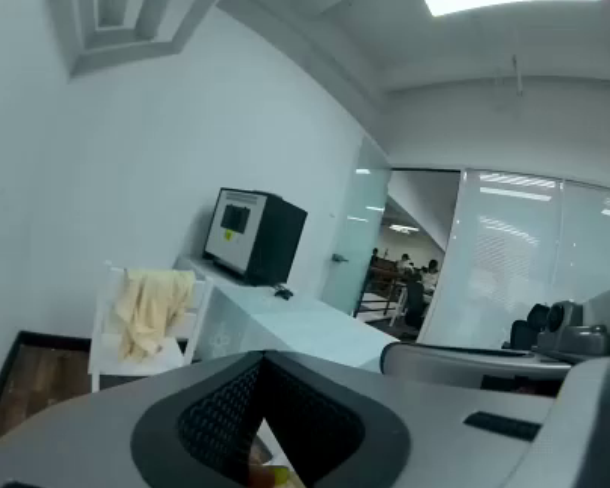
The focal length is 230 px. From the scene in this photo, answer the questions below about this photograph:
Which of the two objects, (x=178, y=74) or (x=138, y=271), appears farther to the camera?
(x=178, y=74)

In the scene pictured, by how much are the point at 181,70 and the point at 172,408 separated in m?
1.67

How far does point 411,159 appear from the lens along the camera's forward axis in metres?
2.73

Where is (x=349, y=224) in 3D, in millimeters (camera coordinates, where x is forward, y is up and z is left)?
(2552, 216, -498)

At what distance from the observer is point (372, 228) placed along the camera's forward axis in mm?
2933

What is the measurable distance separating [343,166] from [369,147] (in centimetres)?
57.7

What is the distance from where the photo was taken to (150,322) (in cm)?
54.6

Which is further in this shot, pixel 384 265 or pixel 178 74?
pixel 384 265

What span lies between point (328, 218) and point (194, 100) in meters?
1.57

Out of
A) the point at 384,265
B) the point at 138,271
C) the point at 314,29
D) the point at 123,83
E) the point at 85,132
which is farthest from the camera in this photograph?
the point at 384,265

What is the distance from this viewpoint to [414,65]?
2.43 m

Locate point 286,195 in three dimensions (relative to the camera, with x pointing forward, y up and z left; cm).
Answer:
(185.0, 40.0, 15.0)

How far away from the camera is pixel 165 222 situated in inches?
47.96

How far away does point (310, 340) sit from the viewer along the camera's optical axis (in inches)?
28.98

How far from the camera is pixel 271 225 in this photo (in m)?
1.15

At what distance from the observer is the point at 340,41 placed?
83.22 inches

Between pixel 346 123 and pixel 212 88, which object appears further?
pixel 346 123

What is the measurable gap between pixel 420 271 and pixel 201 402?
466.9cm

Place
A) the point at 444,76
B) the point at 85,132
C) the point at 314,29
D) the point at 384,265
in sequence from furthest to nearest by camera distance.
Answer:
the point at 384,265
the point at 444,76
the point at 314,29
the point at 85,132

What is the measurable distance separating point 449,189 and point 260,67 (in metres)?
3.42

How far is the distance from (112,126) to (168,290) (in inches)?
41.44

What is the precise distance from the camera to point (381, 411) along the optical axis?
5.8cm

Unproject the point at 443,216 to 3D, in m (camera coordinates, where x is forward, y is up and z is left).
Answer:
(3.860, 0.464, -2.470)
